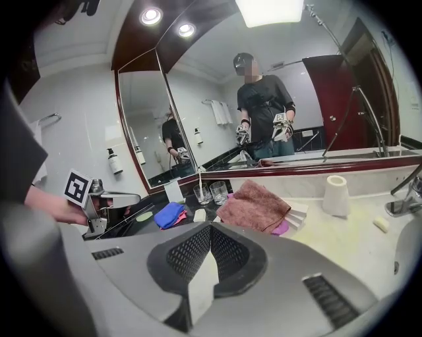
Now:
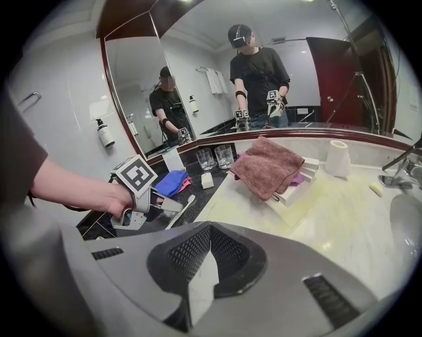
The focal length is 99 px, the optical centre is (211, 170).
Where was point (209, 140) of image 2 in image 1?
[206, 175]
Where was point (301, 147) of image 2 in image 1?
[296, 184]
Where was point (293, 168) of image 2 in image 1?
[277, 216]
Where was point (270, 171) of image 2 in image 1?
[252, 219]
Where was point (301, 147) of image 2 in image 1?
[295, 185]
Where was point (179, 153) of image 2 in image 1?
[180, 185]
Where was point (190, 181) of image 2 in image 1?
[186, 214]
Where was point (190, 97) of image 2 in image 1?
[195, 129]
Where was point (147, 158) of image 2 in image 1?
[151, 186]
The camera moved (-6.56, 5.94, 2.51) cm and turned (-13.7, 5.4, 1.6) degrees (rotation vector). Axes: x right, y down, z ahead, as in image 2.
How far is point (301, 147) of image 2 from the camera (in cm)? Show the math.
In image 1: (295, 185)
Lens distortion: too large to triangulate
Estimated depth ~ 29.5 cm
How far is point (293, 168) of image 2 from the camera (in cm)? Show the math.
In image 1: (277, 216)
Lens distortion: too large to triangulate
Estimated depth ~ 20.8 cm
